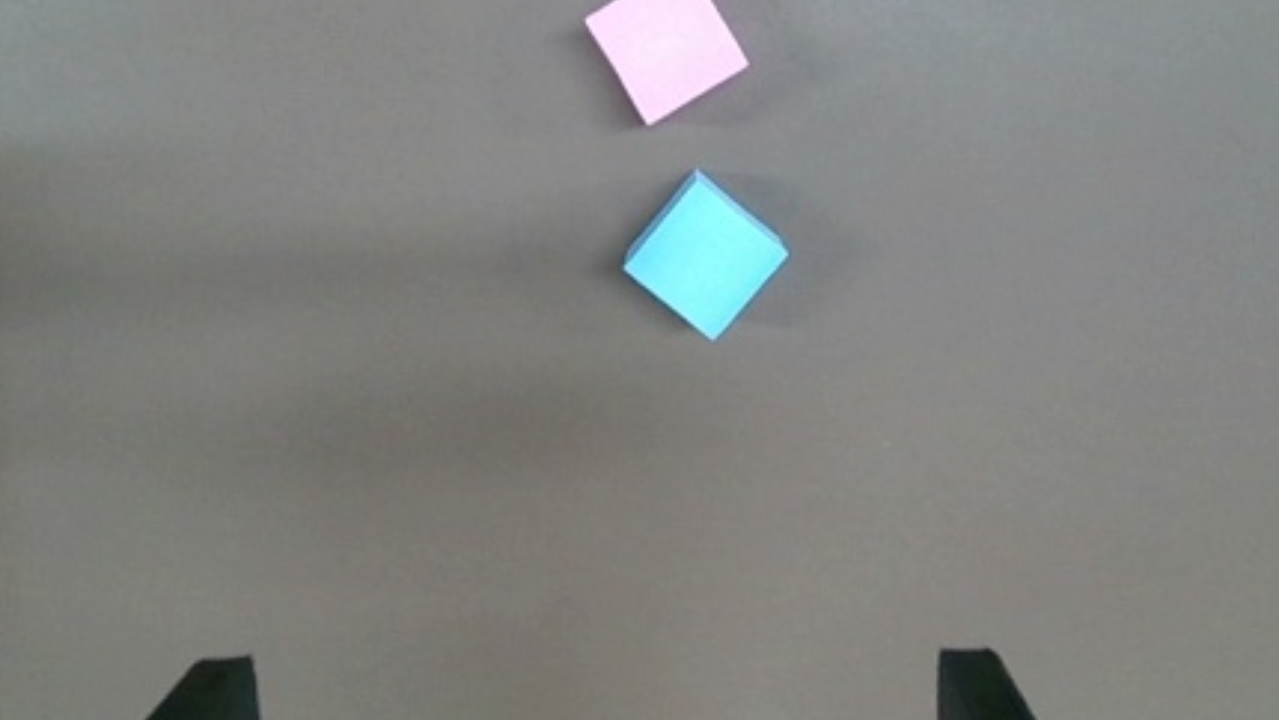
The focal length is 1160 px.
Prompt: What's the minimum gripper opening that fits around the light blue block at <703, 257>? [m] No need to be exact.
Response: About 0.06 m.

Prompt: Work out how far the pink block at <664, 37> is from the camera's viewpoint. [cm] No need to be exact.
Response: About 57 cm.

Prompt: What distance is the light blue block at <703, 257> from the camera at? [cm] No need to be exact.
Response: About 59 cm.

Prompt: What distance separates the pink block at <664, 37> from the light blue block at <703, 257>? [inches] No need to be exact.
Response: About 4 in.

